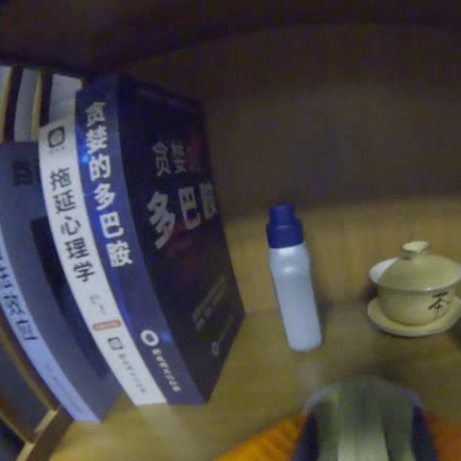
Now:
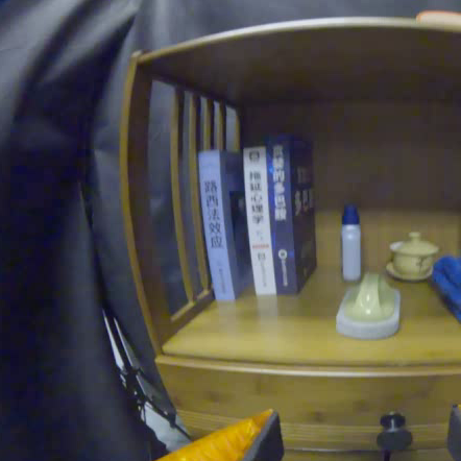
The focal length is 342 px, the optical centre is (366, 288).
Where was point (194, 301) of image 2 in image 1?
[33, 440]
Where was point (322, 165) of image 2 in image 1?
[228, 139]
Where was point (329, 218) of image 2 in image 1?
[249, 231]
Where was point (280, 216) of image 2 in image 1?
[119, 258]
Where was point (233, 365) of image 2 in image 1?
out of view
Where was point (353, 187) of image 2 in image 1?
[286, 170]
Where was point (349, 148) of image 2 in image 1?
[270, 100]
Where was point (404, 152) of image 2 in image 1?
[369, 99]
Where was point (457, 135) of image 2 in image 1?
[454, 69]
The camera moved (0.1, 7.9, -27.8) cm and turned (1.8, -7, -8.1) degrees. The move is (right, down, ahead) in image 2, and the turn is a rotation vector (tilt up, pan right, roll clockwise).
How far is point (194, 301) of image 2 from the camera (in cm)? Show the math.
In image 1: (33, 440)
Lens distortion: too large to triangulate
Estimated depth ≈ 42.3 cm
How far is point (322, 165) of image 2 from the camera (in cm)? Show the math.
In image 1: (228, 139)
Lens distortion: too large to triangulate
Estimated depth ≈ 57.9 cm
